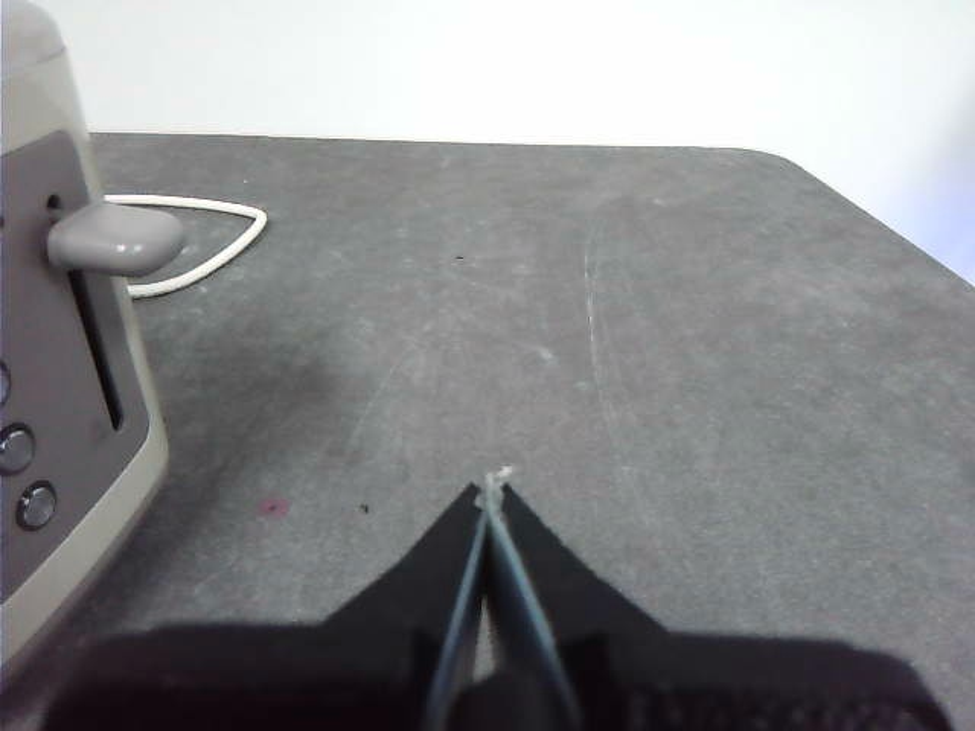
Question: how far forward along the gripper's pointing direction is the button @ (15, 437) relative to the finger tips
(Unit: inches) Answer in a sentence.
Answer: Only counting the approach direction, the button @ (15, 437) is forward of the fingertip plane by 1.9 inches.

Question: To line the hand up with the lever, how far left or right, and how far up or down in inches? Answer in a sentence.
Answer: Relative to where the gripper currently aims, the lever lies 4.1 inches left and 1.4 inches up.

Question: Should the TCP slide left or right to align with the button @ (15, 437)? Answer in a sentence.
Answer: From the hand's current position, the button @ (15, 437) is to the left.

